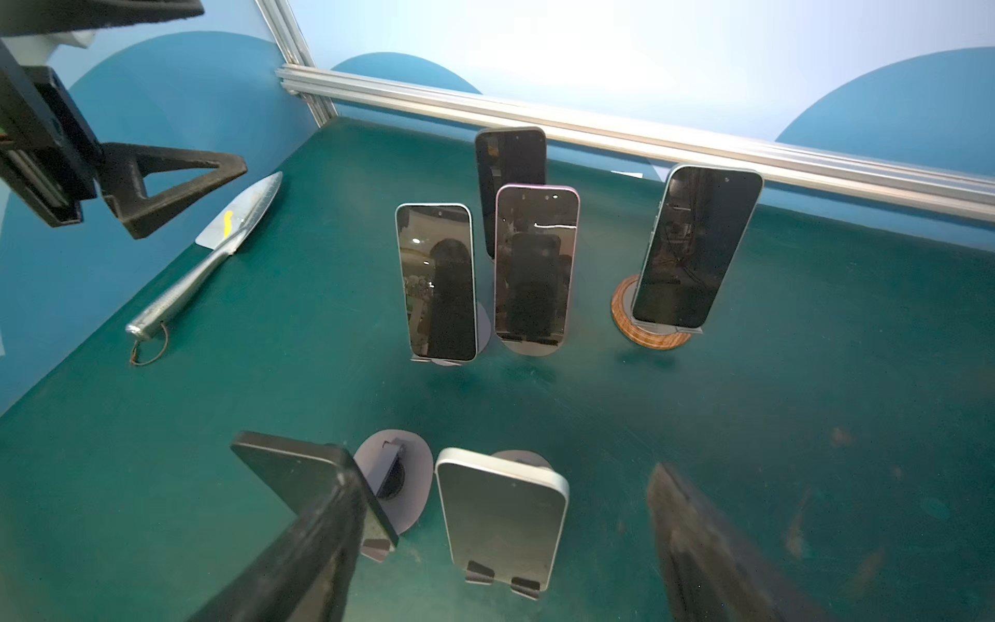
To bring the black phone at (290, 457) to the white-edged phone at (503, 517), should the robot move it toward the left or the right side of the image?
right
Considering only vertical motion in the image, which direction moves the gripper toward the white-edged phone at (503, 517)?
down
